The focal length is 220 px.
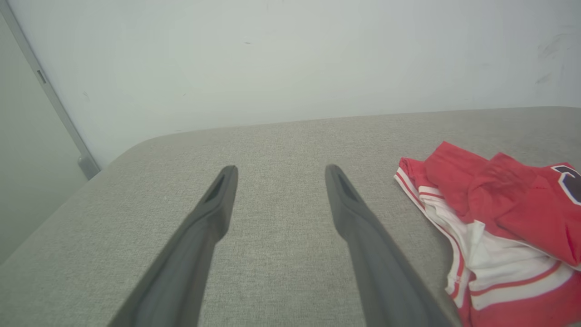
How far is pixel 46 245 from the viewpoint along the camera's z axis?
0.260 m

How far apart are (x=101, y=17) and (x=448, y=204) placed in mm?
837

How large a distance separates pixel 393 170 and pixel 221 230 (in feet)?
0.916

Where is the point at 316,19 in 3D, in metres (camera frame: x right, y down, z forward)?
(0.066, -0.344, 0.554)

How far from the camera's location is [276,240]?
0.231 metres

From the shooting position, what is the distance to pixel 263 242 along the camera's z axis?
0.755 feet

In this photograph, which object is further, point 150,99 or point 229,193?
point 150,99

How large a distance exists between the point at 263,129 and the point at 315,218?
0.284 metres

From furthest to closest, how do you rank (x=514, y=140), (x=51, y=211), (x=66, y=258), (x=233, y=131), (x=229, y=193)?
1. (x=51, y=211)
2. (x=233, y=131)
3. (x=514, y=140)
4. (x=66, y=258)
5. (x=229, y=193)

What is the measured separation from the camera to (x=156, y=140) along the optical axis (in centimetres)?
50.1

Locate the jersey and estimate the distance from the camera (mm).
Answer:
(499, 218), 190 mm

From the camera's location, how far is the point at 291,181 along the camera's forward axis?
305 mm

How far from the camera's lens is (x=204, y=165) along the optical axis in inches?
14.40

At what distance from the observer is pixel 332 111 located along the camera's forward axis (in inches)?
26.55

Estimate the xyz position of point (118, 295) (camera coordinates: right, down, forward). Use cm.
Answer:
(-16.1, 13.1, 19.8)

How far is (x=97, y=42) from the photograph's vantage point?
0.579 meters

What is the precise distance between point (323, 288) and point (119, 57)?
75.9 centimetres

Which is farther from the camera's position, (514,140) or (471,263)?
(514,140)
